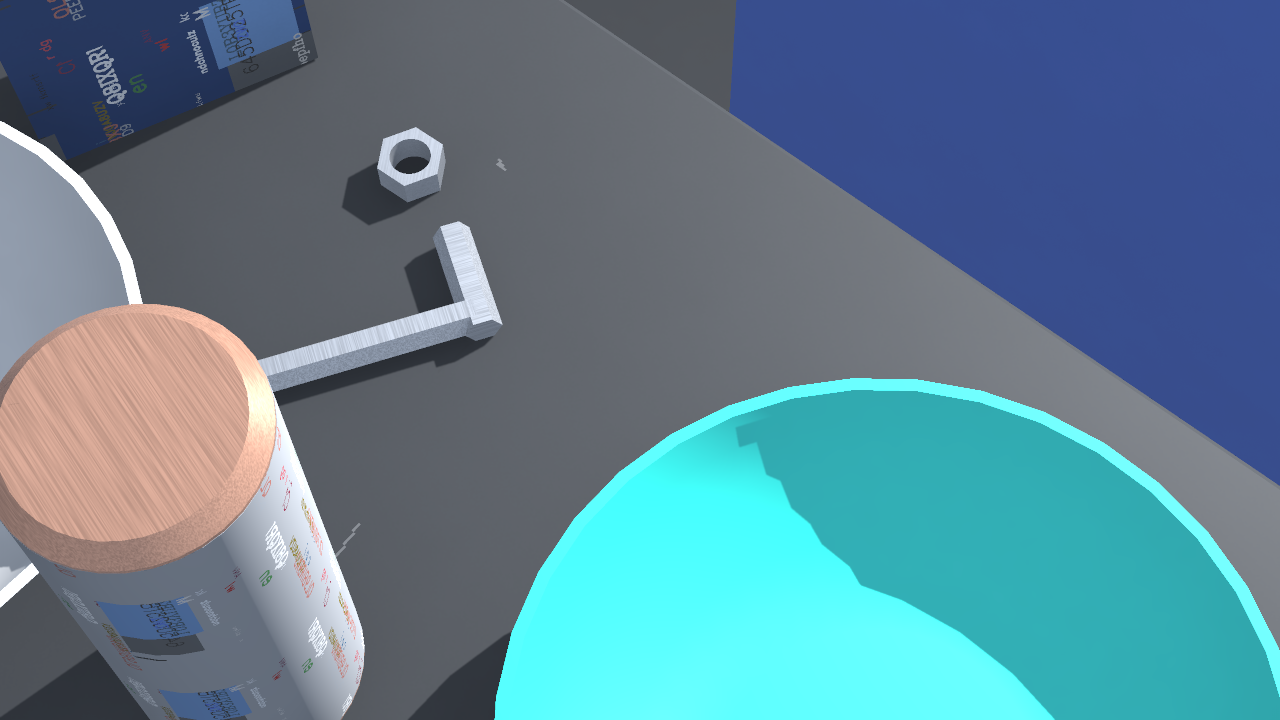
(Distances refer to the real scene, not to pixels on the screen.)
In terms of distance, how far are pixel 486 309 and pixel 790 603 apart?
108 mm

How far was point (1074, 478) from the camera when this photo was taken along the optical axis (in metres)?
0.467

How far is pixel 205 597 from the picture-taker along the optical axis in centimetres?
36.8

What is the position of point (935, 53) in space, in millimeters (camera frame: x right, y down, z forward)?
(144, -149, 976)

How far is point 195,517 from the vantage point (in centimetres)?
34.9

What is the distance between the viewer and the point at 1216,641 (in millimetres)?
450

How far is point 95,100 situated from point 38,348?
0.177 meters

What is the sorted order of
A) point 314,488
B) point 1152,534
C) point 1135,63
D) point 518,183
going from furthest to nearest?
point 1135,63
point 518,183
point 314,488
point 1152,534

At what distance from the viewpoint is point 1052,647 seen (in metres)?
0.471

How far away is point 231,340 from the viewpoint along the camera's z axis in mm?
367

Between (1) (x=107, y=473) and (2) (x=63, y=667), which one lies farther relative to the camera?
(2) (x=63, y=667)

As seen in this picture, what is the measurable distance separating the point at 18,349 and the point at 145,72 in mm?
80

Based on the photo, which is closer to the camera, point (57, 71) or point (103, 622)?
point (103, 622)

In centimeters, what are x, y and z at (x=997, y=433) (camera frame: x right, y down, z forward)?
(8.4, 1.7, 47.0)

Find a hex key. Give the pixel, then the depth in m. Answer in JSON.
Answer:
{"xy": [405, 332], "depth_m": 0.507}

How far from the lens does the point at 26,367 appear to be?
362mm

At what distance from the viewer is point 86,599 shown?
36.5 centimetres

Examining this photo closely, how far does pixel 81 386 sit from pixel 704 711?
174 mm
